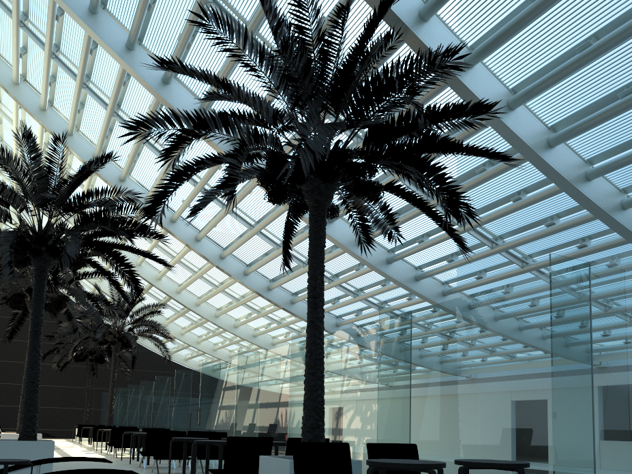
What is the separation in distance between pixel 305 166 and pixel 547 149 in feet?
17.1

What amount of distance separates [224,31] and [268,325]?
1854 cm

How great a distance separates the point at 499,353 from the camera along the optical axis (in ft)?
20.8

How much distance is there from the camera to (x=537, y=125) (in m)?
10.0

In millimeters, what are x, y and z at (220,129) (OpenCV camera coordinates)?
(-1227, -1342, 8111)

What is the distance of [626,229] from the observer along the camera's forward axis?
10548mm

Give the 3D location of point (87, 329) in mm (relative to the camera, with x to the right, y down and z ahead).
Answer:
(-8735, 3495, 22655)

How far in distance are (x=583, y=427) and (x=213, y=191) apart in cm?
654

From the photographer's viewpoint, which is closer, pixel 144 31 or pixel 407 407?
pixel 407 407

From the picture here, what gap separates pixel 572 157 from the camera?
1026cm

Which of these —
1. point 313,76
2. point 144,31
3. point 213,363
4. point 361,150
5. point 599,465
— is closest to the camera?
point 599,465

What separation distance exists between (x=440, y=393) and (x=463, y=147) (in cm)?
320

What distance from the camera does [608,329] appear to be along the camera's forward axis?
5215 millimetres

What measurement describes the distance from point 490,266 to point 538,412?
9.32 metres

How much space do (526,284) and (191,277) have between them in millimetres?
18267

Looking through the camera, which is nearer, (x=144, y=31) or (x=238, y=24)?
(x=238, y=24)

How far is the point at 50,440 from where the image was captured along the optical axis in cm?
1142

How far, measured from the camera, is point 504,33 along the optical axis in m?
8.91

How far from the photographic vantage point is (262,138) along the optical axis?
25.0 feet

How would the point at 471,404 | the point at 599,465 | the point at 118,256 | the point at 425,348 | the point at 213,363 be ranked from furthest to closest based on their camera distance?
the point at 213,363
the point at 118,256
the point at 425,348
the point at 471,404
the point at 599,465

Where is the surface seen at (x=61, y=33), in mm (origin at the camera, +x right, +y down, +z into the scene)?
(-6206, -4846, 15874)

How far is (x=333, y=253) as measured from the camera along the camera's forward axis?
16393mm

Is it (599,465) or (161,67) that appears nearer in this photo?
(599,465)
